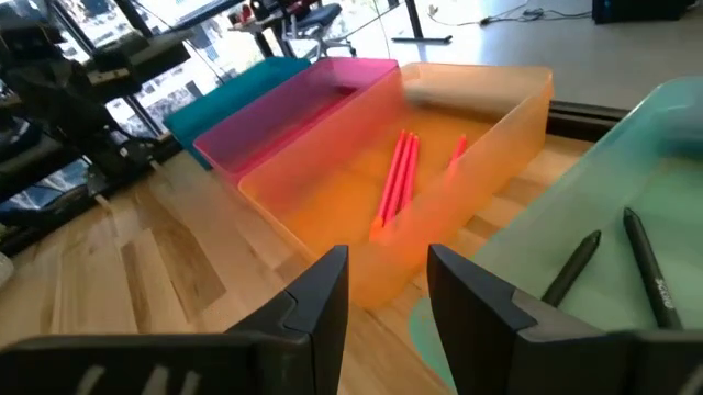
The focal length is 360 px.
Question: how far are the fingertips from the pink pencil at [415, 140]? (in metres)
Answer: 0.316

Question: Robot, how far forward along the gripper's pointing direction is the orange bin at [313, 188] from your fingertips? (in metres)
Answer: 0.297

Question: Left or right: which way must the jaws travel to line up with the orange bin?
Answer: left

